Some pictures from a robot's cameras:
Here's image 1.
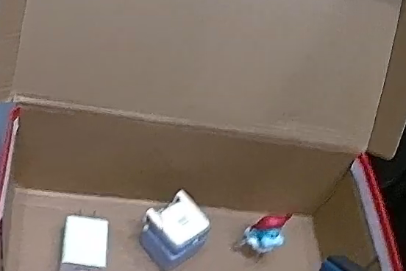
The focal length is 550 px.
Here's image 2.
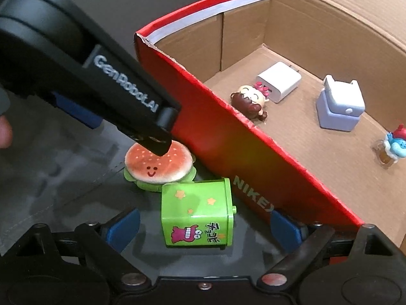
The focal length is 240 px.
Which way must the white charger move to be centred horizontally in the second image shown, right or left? Left.
